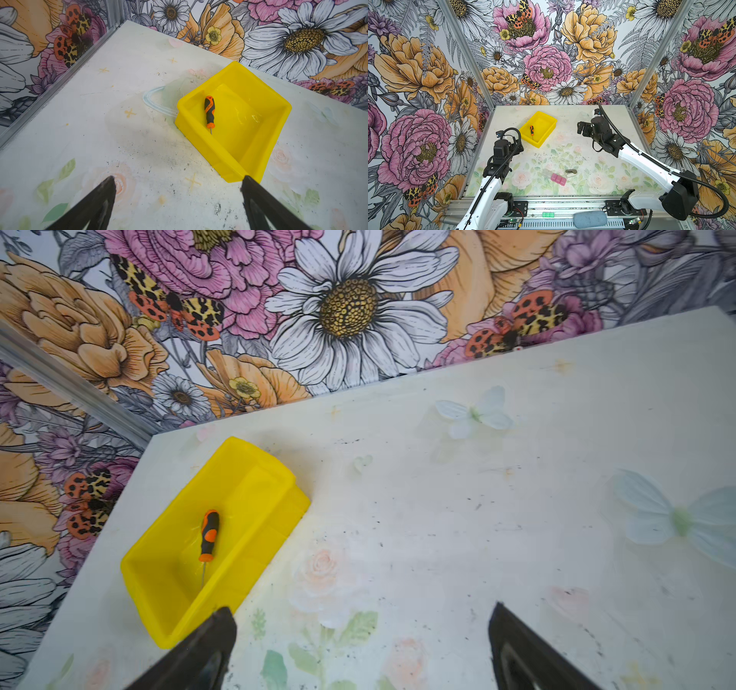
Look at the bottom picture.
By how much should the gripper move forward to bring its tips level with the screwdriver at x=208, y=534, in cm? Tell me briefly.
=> I'd say 27.1 centimetres.
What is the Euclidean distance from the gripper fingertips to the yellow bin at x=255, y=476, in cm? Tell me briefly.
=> About 43.4 centimetres from the yellow bin at x=255, y=476.
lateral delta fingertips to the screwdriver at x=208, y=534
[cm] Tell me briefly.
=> My estimate is 24.4 centimetres to the left.
